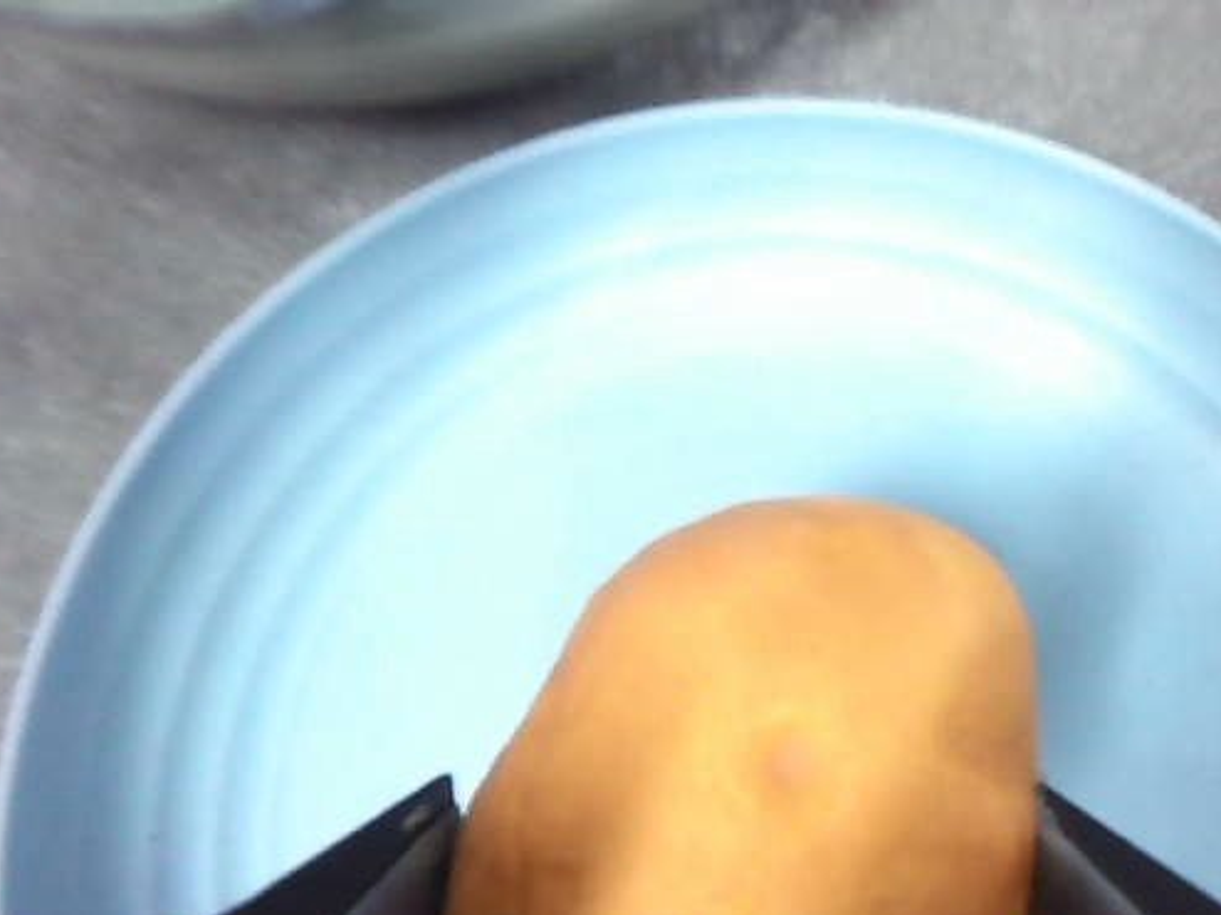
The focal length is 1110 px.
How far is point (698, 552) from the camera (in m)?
0.121
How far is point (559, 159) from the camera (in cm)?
16.5
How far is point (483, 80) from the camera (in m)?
0.171
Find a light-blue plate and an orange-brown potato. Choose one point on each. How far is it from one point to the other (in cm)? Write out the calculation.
Light-blue plate: at (661, 325), depth ~ 17.4 cm
Orange-brown potato: at (752, 792), depth ~ 10.0 cm
Difference in the image plane ~ 6.1 cm
Depth difference = 17.4 - 10.0 = 7.4 cm
Straight-line distance = sqrt(difference in the image plane**2 + depth difference**2) = sqrt(6.1**2 + 7.4**2) = 9.6 cm
